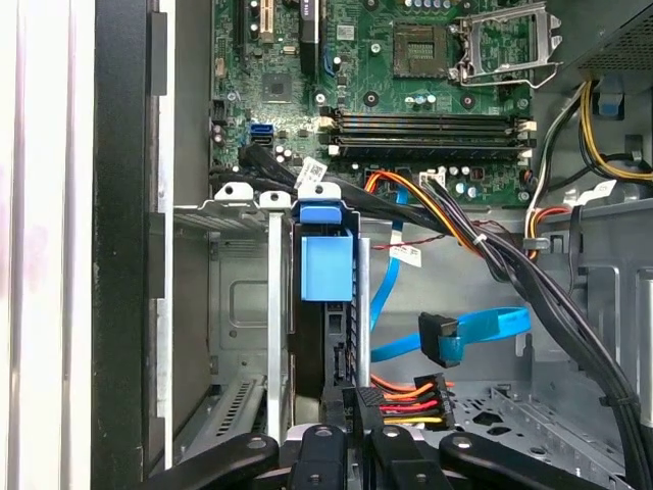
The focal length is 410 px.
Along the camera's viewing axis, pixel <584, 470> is 20.1 cm out.
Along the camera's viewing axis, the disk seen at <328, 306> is 16.8 cm out.
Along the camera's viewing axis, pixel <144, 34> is 14.5 cm out.
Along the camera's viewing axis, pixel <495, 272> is 25.3 cm out.
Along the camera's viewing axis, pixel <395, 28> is 30.6 cm out.
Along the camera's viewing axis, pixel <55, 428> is 31.3 cm out.
